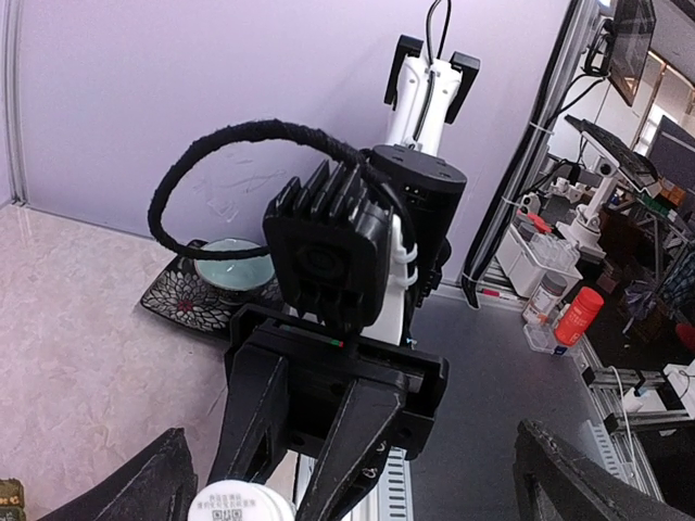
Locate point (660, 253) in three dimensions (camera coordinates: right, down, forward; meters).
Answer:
(2.925, -0.072, 2.767)

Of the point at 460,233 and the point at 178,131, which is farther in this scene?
the point at 460,233

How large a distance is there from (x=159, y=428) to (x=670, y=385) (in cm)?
96.0

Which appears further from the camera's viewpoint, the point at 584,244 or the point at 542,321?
the point at 584,244

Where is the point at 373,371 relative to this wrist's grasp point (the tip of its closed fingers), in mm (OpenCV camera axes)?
(8, -8, 50)

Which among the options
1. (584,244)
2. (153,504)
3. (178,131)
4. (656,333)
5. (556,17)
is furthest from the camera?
(656,333)

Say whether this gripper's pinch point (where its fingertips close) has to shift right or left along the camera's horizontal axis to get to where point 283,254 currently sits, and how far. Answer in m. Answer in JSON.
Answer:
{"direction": "left", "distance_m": 0.020}

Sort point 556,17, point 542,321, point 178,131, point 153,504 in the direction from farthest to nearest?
point 542,321
point 178,131
point 556,17
point 153,504

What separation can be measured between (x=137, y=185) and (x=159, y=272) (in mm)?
222

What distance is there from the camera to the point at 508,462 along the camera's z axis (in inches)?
17.03

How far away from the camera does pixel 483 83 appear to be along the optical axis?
0.557m

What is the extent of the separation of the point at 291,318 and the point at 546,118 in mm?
594

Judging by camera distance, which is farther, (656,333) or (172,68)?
(656,333)

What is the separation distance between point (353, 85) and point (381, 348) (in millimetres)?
520

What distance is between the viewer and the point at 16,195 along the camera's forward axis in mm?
645

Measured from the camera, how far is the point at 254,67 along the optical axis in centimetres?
55.5

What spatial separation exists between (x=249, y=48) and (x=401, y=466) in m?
0.636

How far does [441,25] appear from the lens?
50.8cm

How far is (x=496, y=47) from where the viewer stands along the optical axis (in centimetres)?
52.2

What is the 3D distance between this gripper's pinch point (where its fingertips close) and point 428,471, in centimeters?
38.3

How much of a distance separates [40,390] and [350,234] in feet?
1.546

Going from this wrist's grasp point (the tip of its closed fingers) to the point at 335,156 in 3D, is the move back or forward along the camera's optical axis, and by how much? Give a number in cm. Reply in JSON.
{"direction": "forward", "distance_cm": 2.7}

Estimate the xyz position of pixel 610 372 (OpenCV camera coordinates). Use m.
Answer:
(0.504, 0.215, 0.597)

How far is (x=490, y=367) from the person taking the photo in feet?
1.915

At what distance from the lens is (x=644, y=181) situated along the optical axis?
18.56 inches

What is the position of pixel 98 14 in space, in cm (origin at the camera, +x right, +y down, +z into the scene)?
(-44.5, -43.9, 48.1)

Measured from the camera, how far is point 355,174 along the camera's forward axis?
106 mm
